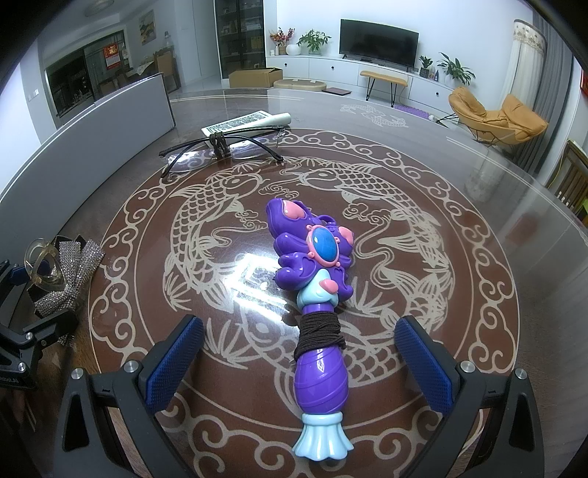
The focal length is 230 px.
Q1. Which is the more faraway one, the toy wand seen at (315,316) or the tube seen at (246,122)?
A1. The tube

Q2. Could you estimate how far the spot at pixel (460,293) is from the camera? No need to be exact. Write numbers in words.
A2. Five inches

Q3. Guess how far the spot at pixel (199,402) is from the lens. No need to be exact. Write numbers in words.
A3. Three inches

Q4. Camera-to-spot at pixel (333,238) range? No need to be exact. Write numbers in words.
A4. Four inches

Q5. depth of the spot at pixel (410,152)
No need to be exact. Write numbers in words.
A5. Nine inches

